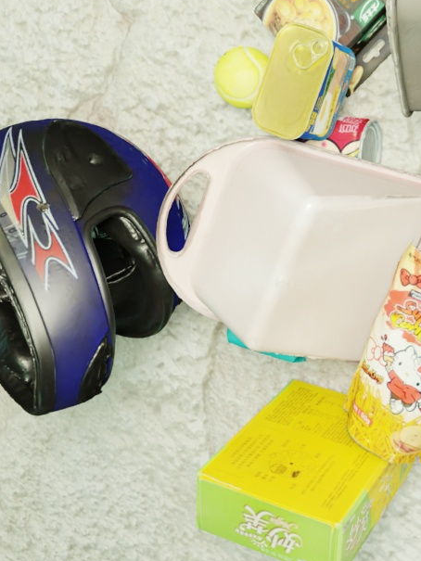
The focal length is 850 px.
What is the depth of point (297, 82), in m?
0.772
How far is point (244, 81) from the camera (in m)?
0.864
